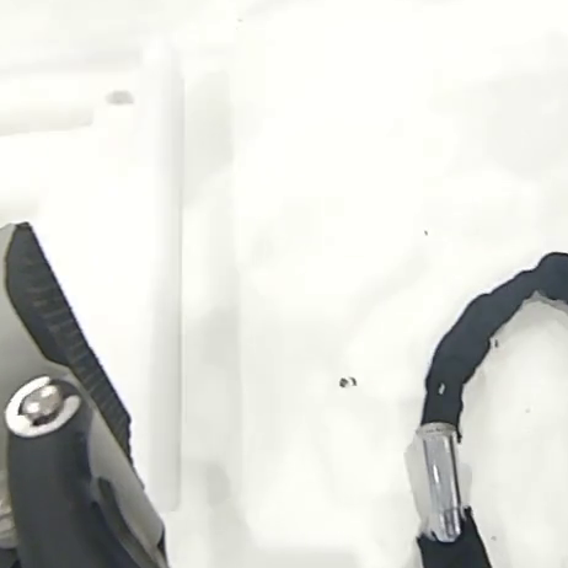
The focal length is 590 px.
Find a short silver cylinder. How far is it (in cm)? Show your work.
Pixel: (439, 473)
Edge pixels: (438, 423), (440, 541)
Apparent size = √((440 - 438)² + (541 - 423)²) = 118 px
Actual size ≈ 5.2 cm
Distance from the camera = focal length · actual size / apparent size = 590 · 5.2 / 118 = 26.0 cm
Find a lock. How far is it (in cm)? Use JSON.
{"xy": [464, 344], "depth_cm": 31.2}
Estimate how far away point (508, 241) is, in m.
0.364
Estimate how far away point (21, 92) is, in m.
0.390
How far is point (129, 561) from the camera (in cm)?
6.9
